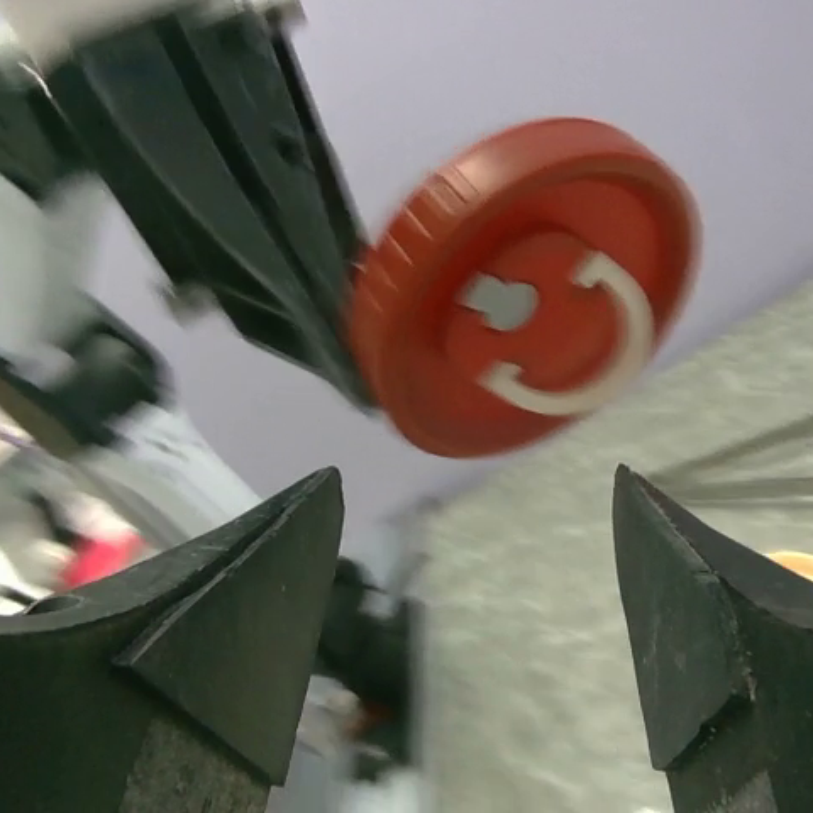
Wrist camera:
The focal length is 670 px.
For the fingertips to be even with the white handle near (598,270), the arm must advance 8cm.
To line the gripper up with the white handle near (598,270), it needs to move 3cm right.
